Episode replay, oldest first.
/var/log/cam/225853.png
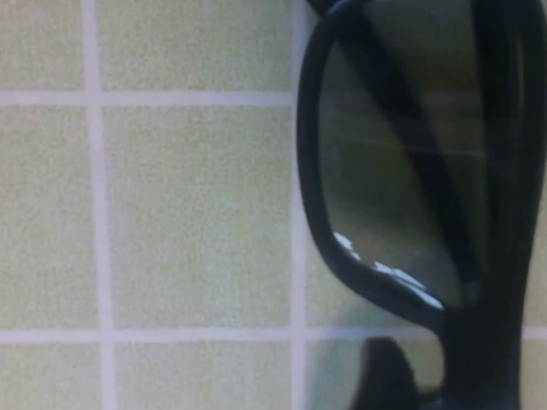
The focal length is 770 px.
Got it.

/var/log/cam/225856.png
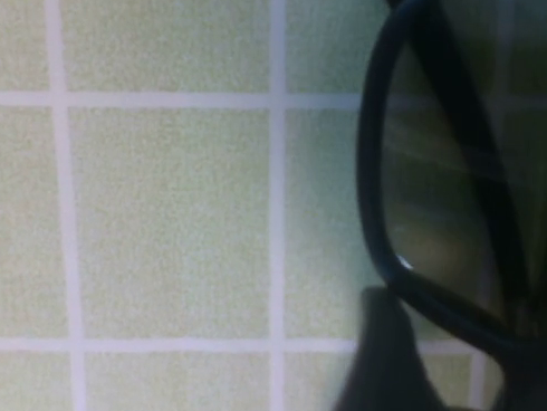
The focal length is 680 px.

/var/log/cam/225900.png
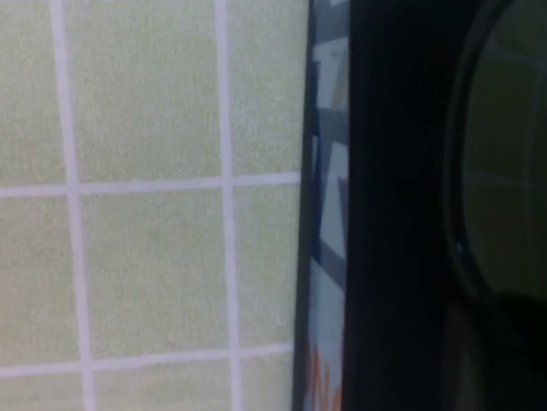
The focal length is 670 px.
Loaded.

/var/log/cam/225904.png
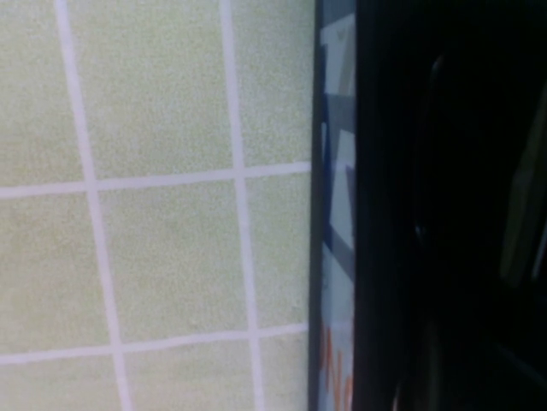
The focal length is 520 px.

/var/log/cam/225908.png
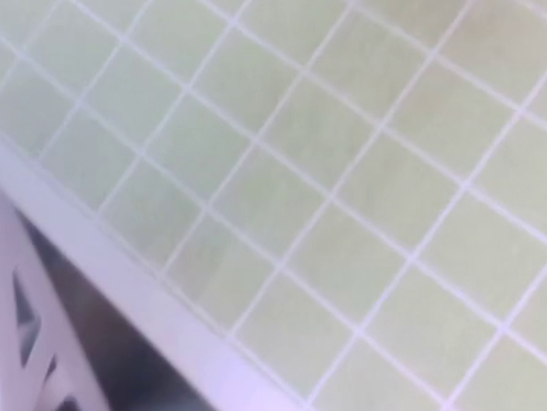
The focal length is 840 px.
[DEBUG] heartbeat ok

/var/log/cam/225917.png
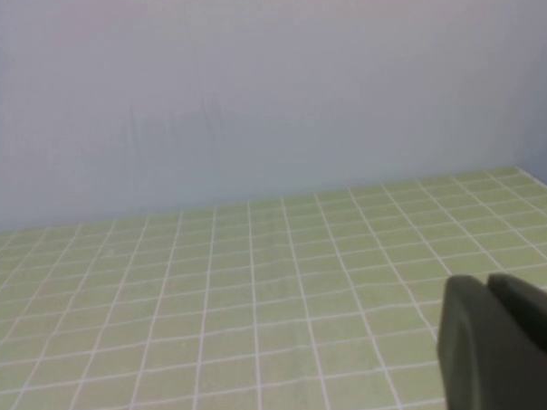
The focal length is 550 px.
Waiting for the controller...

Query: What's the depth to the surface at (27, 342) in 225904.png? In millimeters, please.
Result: 146
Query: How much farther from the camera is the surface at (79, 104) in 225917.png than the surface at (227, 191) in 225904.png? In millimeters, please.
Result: 595
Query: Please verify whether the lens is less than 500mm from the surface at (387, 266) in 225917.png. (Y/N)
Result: N
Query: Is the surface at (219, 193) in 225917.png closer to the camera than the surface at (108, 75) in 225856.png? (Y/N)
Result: N
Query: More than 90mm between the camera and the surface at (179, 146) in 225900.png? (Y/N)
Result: Y
